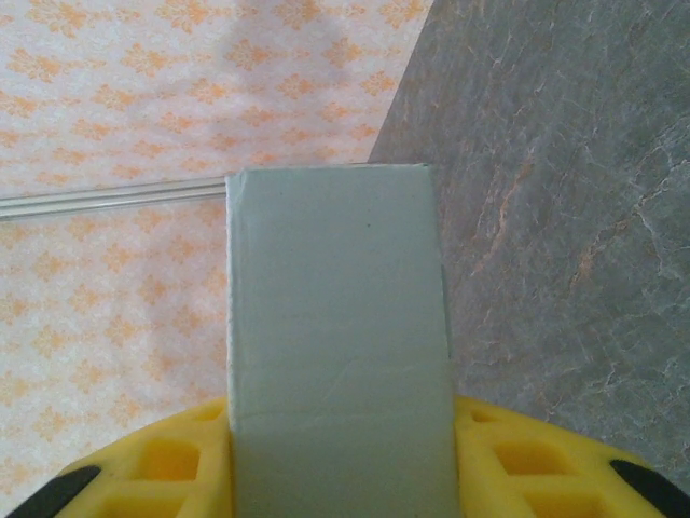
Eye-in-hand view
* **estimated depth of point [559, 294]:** 13 in
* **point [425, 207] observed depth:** 3 in
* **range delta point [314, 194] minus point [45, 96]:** -18 in
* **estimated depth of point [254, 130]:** 28 in
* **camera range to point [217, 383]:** 31 in
